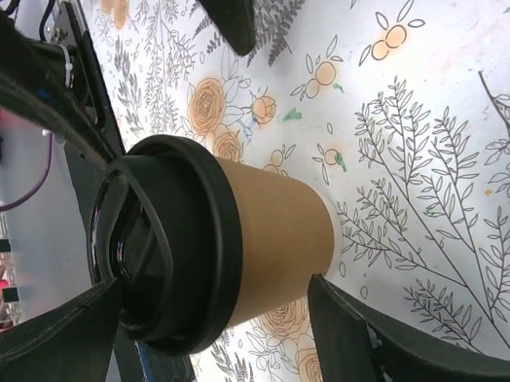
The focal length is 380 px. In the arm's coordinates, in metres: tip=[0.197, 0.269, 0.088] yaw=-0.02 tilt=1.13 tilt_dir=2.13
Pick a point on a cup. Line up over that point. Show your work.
Cup: pixel (281, 233)
Going straight down, the gripper lands at: (214, 286)
Offset right in the picture ≈ 0.014 m
Offset up in the picture ≈ 0.020 m
Picture right, in the arm's axes = (cos(yaw), sin(yaw)) = (cos(-0.02), sin(-0.02)) = (1.000, -0.020)
Picture up, in the arm's axes = (-sin(yaw), cos(yaw)) = (0.020, 1.000)
Move = offset right * picture right + offset up * picture up = 0.014 * (1.000, -0.020) + 0.020 * (0.020, 1.000) = (0.014, 0.020) m
New position = tip + move = (0.197, 0.269) + (0.014, 0.020) = (0.211, 0.289) m
Length of the move = sqrt(0.014^2 + 0.020^2) = 0.024 m
Already lined up (within 0.02 m)? 0.024 >= 0.02, so no
